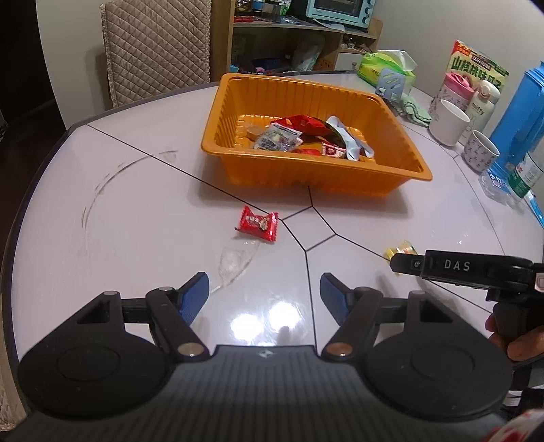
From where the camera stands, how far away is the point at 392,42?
3.350 ft

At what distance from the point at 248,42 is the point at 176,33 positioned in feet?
1.702

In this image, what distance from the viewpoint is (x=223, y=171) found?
0.319 m

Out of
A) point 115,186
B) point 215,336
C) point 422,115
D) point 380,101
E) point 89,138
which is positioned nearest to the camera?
point 215,336

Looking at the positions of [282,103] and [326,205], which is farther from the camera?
[282,103]

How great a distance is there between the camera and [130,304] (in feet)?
0.281

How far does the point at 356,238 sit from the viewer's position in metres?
0.280

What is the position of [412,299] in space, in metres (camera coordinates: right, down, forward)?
(0.057, 0.033, 0.082)

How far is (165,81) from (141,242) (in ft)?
3.016

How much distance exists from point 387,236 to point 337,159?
11.8cm

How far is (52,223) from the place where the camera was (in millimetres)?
236

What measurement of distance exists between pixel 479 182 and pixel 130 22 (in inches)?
46.64

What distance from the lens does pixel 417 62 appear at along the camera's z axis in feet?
3.192

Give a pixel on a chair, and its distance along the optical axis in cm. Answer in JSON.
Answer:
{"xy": [156, 51], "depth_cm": 77.8}

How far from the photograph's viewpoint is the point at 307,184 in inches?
12.18

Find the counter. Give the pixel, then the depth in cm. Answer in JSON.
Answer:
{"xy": [136, 204], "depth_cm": 27.0}

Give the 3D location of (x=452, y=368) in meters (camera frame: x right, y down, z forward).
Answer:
(0.047, 0.038, 0.042)

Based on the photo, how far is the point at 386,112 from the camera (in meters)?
0.356

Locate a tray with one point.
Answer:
(340, 170)

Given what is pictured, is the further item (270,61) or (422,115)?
(270,61)
